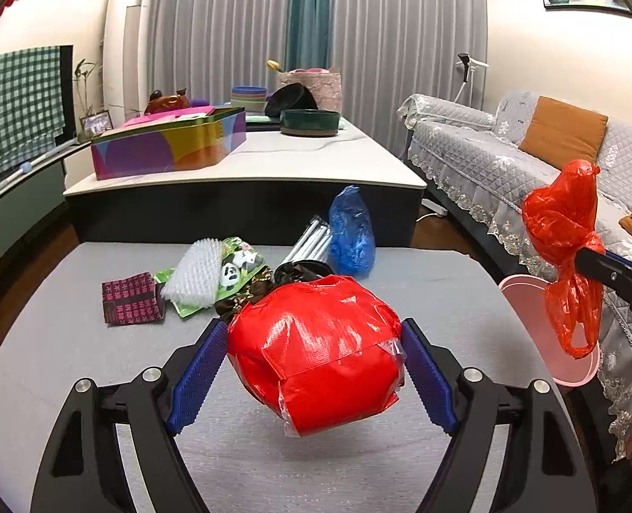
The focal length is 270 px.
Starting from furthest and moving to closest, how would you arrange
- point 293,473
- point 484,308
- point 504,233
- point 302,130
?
point 504,233, point 302,130, point 484,308, point 293,473

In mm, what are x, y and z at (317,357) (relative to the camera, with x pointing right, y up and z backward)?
(1, -39, -98)

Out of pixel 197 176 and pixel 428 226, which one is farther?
pixel 428 226

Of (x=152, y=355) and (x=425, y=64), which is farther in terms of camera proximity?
(x=425, y=64)

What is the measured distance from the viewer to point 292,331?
0.342 feet

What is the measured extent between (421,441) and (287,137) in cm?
58.5

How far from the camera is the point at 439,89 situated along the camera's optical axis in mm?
1749

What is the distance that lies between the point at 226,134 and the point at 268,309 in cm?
37.1

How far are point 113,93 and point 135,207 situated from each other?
5.817 feet

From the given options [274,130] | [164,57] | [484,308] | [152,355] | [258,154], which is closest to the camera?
[152,355]

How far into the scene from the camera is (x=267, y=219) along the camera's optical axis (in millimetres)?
340

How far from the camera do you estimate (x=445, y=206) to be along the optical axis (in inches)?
46.36

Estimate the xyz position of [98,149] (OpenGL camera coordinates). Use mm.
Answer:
(-352, 172, -294)

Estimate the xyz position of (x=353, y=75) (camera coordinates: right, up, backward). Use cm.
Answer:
(29.5, 141.8, -171.2)

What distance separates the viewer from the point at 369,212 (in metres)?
0.34

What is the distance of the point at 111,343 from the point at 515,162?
109.6 cm

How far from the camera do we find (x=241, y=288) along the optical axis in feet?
0.94

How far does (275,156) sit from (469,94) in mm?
2175

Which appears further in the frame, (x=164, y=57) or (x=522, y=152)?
(x=164, y=57)

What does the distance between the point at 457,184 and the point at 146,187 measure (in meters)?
1.14

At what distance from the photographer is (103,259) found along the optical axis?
12.26 inches

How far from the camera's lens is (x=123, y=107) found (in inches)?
49.05

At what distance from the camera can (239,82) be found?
66.31 inches
